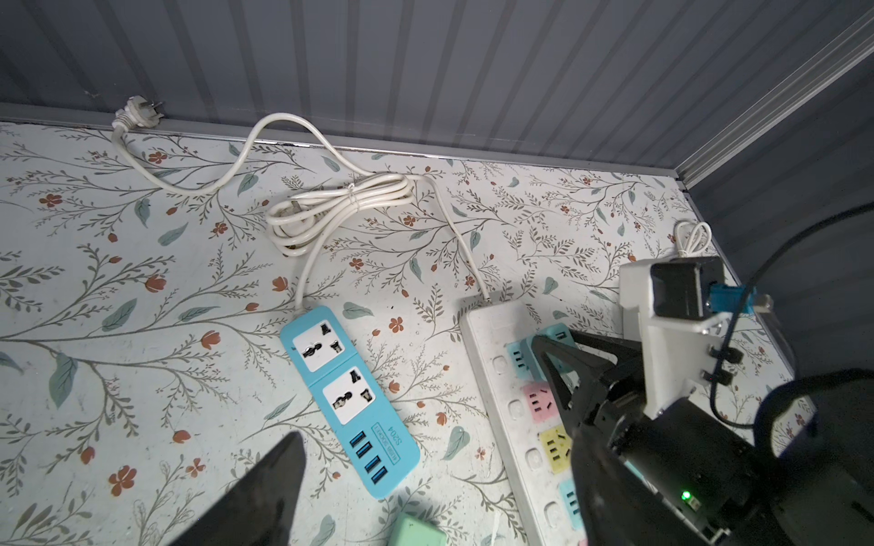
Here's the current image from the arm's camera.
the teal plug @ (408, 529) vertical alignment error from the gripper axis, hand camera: 19.0 cm down
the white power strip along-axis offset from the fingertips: 21.3 cm
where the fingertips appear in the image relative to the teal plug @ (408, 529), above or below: above
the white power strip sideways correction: 6.7 cm right
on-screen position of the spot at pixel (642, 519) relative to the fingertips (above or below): below
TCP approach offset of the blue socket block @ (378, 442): 11.0 cm
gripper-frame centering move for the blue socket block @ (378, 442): 4.8 cm left, 14.7 cm down
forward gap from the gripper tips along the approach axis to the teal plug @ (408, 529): 7.0 cm
